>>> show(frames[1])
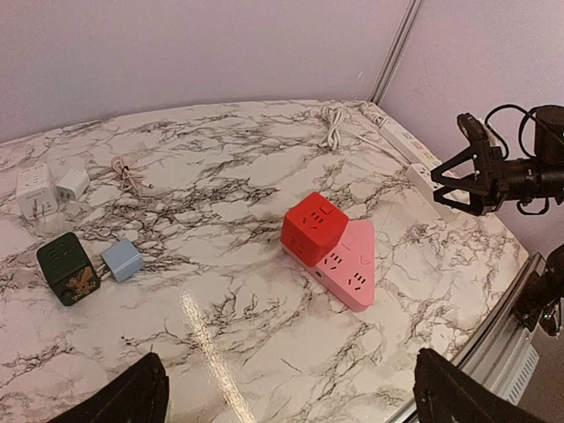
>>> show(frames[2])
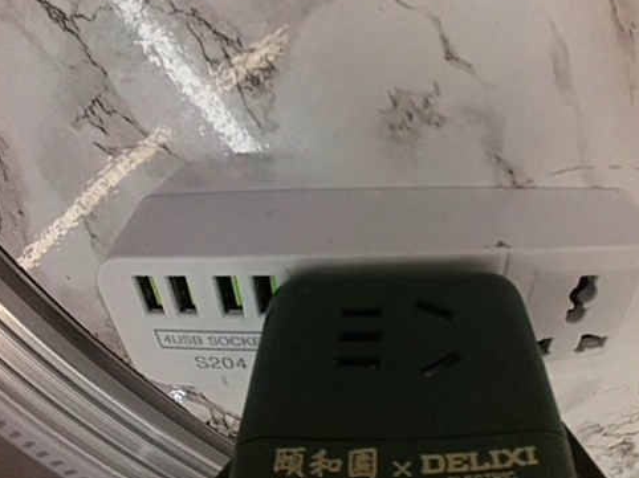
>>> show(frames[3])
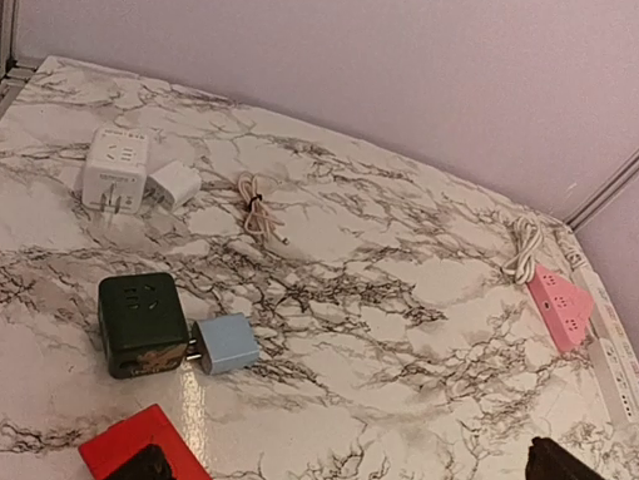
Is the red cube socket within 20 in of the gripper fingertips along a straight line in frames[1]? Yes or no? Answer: Yes
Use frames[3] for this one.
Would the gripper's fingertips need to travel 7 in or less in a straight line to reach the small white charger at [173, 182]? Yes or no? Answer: No
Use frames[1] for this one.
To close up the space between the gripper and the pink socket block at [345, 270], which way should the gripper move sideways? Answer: Right
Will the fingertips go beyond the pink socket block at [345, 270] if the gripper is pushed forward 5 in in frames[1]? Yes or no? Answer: No
